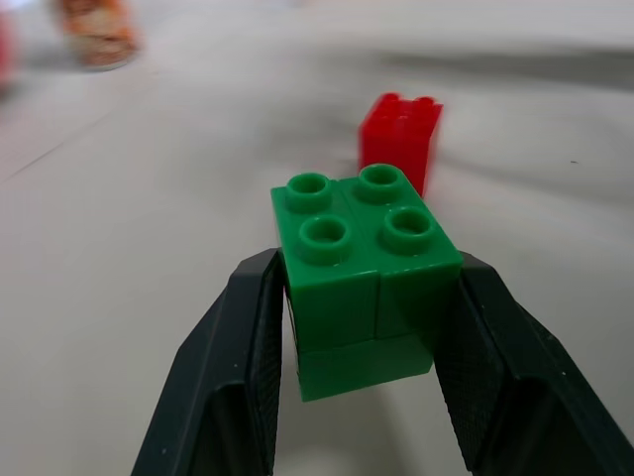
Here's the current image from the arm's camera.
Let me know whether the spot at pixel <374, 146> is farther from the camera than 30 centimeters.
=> no
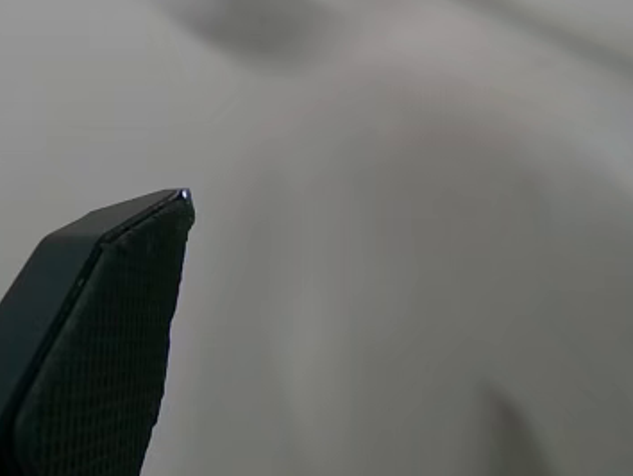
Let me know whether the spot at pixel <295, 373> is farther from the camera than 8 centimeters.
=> yes
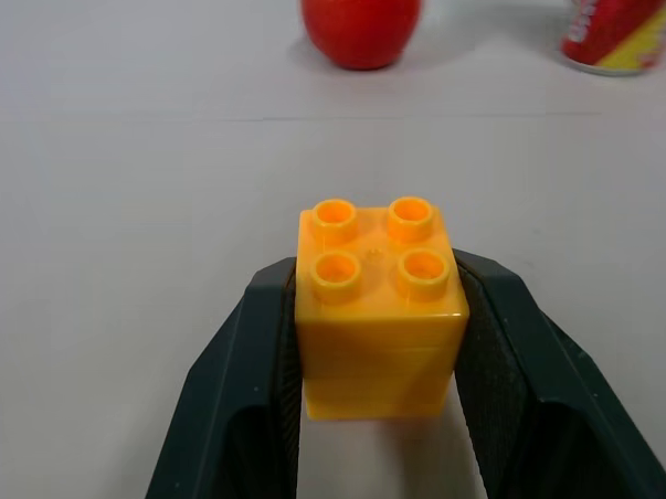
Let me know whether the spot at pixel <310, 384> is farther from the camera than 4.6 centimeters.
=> yes
